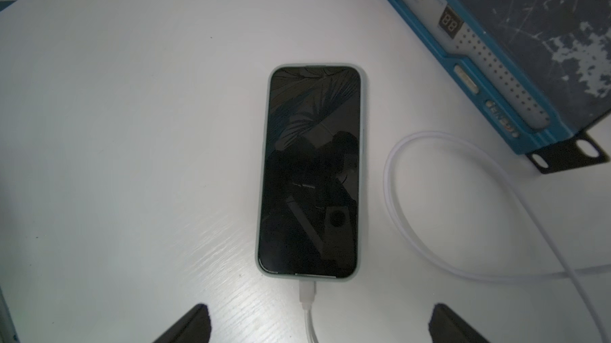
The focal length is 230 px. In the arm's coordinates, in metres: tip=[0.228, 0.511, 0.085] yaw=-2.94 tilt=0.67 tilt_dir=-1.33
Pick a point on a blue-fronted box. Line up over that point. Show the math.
Blue-fronted box: pixel (491, 74)
Going straight down, the gripper lands at: (324, 285)
Offset right in the image ≈ 0.110 m
Offset up in the image ≈ 0.129 m
Image right, in the arm's axes = (cos(yaw), sin(yaw)) = (cos(-2.94), sin(-2.94)) = (-0.980, -0.200)
Image up, in the arm's axes = (-sin(yaw), cos(yaw)) = (0.200, -0.980)
Move = offset right × image right + offset up × image up = 0.110 × (-0.980, -0.200) + 0.129 × (0.200, -0.980) = (-0.082, -0.148) m
New position = tip + move = (0.228, 0.511) + (-0.082, -0.148) = (0.146, 0.363) m
Length of the move = √((-0.082)² + (-0.148)²) = 0.169 m
Lined up already (within 0.02 m)? 0.169 ≥ 0.02, so no
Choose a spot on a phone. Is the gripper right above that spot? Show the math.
Phone: pixel (308, 168)
Going straight down, the gripper lands at: (324, 285)
Offset right in the image ≈ -0.012 m
Offset up in the image ≈ 0.076 m
Image right, in the arm's axes = (cos(yaw), sin(yaw)) = (cos(-2.94), sin(-2.94)) = (-0.980, -0.200)
Image up, in the arm's axes = (-sin(yaw), cos(yaw)) = (0.200, -0.980)
Move = offset right × image right + offset up × image up = -0.012 × (-0.980, -0.200) + 0.076 × (0.200, -0.980) = (0.027, -0.072) m
New position = tip + move = (0.228, 0.511) + (0.027, -0.072) = (0.255, 0.439) m
Length of the move = √(0.027² + (-0.072)²) = 0.077 m
Lined up (within 0.02 m)? 0.077 ≥ 0.02, so no
